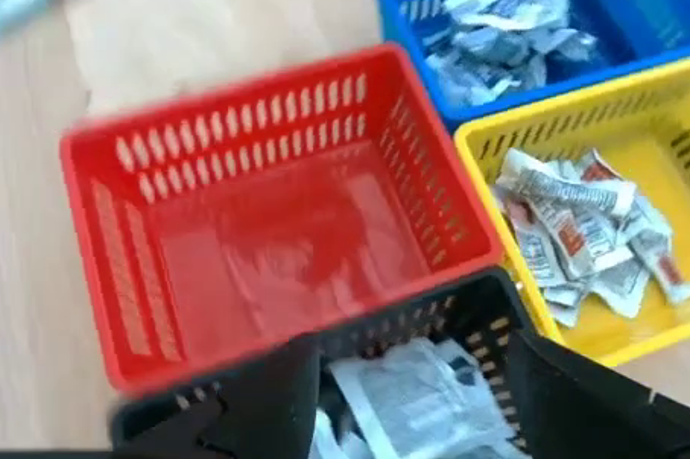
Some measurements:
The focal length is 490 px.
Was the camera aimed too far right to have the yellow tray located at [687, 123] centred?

no

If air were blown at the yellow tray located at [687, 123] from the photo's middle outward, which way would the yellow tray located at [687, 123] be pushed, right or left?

right

